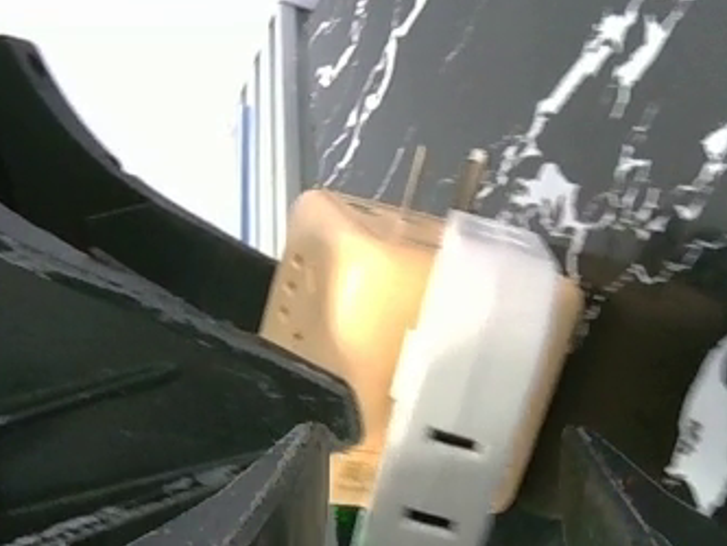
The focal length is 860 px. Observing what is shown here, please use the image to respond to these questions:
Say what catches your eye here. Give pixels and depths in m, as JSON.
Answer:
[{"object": "white plug", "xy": [455, 411], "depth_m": 0.149}, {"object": "cube", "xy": [317, 291], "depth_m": 0.184}]

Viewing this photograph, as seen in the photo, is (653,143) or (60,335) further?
(653,143)

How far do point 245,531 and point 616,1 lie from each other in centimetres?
15.7

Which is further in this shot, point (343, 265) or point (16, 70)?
point (16, 70)

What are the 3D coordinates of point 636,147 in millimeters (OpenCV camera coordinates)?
(59, -27, 181)

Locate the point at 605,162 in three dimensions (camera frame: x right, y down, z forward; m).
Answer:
(0.055, -0.025, 0.191)

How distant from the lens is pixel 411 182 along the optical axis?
28.6cm

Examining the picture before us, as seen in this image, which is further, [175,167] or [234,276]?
[175,167]

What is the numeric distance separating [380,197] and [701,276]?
173 millimetres

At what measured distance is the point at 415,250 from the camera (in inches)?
6.61

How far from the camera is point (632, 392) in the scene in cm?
16.7

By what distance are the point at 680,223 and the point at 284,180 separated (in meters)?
0.298

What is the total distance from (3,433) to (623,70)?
0.147m

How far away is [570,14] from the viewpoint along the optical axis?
0.713 feet

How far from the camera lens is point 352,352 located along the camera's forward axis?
0.564 feet

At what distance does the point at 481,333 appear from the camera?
14.6 centimetres

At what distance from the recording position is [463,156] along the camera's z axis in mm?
260

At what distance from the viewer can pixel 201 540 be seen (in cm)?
9.4
